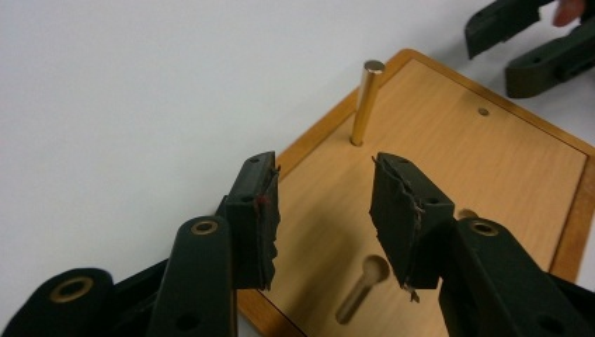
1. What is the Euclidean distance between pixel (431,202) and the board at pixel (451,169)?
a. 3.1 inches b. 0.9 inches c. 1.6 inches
a
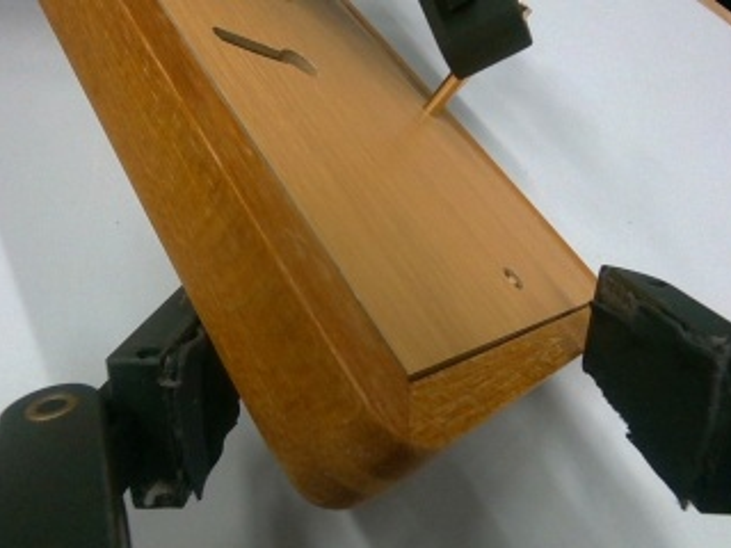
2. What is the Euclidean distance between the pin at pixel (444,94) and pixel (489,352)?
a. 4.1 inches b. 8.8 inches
a
